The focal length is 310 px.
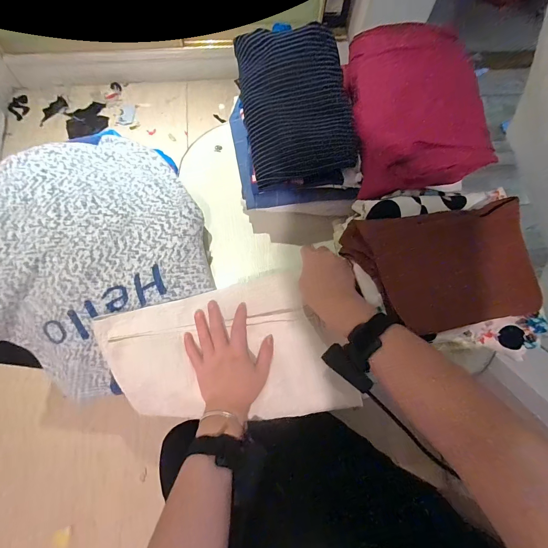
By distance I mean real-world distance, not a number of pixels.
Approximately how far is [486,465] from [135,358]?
44.4 centimetres

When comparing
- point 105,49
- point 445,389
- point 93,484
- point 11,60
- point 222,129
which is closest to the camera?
point 445,389

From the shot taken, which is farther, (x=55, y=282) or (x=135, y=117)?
(x=135, y=117)

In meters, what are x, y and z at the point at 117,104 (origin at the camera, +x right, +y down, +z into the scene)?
(-0.669, -0.723, 1.334)

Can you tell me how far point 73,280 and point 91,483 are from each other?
79.2 centimetres

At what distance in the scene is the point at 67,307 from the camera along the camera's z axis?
0.488m

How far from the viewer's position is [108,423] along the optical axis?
0.978 metres

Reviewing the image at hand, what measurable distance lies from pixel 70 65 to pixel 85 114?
12.21 inches

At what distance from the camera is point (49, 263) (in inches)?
19.01

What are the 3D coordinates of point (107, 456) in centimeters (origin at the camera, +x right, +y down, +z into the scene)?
(-50.7, 55.5, 95.0)

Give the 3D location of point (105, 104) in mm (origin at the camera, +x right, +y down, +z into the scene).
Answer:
(-711, -713, 1316)

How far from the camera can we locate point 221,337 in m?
0.478

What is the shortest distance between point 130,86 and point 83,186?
1.131 metres

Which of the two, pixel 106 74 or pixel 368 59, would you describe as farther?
pixel 106 74

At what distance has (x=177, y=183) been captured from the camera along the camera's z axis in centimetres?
56.5

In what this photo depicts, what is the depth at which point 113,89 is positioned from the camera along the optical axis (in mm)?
1357

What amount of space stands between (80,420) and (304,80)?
44.62 inches

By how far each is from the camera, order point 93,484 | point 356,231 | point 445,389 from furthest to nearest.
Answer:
point 93,484 > point 356,231 > point 445,389

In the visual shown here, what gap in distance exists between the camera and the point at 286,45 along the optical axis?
46.1cm

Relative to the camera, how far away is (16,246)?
48.3cm

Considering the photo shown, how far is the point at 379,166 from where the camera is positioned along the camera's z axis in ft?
1.514

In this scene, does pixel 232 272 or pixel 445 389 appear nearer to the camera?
pixel 445 389

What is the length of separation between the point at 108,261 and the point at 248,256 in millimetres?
228
